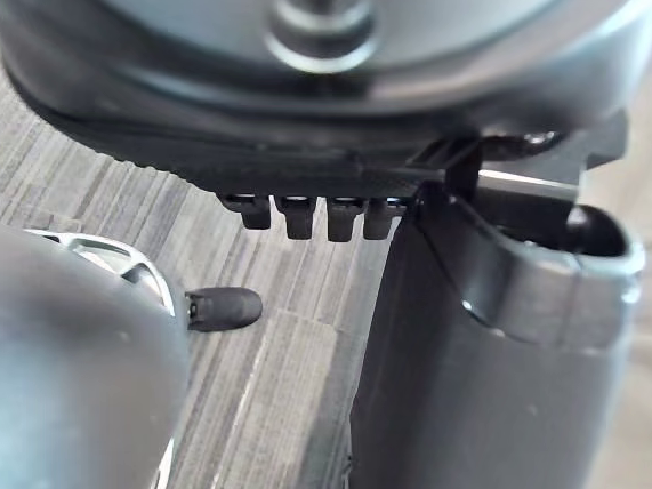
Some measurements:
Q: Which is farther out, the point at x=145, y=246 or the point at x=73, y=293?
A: The point at x=145, y=246.
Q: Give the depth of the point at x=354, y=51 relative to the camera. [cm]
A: 4.5 cm.
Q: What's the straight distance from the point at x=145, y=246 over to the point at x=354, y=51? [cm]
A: 57.9 cm.
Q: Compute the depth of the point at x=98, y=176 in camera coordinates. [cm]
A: 54.3 cm.
